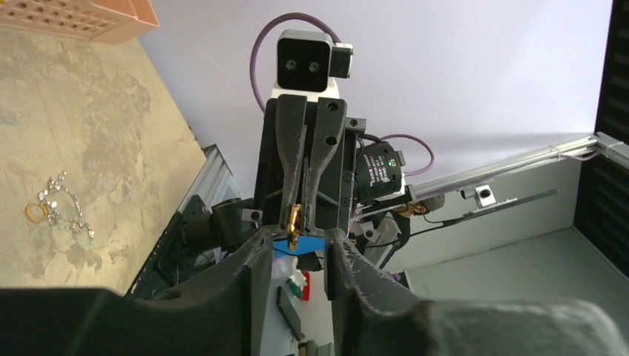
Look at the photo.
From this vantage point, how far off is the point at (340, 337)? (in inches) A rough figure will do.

3 inches

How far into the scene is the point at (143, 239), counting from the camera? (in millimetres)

487 millimetres

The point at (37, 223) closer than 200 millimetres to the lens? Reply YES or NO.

NO

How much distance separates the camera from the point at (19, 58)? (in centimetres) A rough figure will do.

38 centimetres

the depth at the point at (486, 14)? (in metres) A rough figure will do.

0.65 metres

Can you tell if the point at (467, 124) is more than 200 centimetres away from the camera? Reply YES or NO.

NO

